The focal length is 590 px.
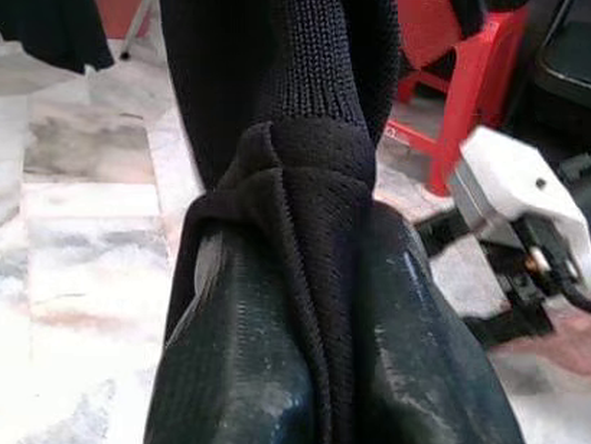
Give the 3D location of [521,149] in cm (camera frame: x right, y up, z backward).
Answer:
(9.9, 3.2, -26.1)

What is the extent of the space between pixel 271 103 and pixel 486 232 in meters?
0.198

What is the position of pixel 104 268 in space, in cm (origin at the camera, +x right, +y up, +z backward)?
(-38.5, -9.4, -116.8)

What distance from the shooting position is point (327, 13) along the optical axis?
87 millimetres

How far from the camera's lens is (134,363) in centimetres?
102.5

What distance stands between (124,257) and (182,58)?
3.731 ft

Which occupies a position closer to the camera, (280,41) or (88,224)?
(280,41)

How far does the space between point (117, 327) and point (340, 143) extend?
3.509 ft

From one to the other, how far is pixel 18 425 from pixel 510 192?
92.6 cm

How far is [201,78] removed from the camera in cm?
11.2

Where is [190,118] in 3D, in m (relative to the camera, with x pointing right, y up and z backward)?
(-0.022, 0.022, -0.124)

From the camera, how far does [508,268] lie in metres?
0.270

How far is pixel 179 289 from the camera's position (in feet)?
0.339

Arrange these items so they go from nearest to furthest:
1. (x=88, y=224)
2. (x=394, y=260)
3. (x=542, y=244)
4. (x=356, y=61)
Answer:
(x=394, y=260), (x=356, y=61), (x=542, y=244), (x=88, y=224)

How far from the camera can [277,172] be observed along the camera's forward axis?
0.239 feet

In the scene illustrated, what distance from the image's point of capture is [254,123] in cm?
8.8

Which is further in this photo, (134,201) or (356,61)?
(134,201)

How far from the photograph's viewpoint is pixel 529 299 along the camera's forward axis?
0.271 meters

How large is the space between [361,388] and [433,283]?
1.6 centimetres

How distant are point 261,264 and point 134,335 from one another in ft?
3.476

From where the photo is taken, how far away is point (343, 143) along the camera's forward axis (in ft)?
0.253

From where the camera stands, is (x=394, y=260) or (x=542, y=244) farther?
(x=542, y=244)

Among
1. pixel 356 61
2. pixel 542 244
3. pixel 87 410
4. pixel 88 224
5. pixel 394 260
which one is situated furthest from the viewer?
pixel 88 224
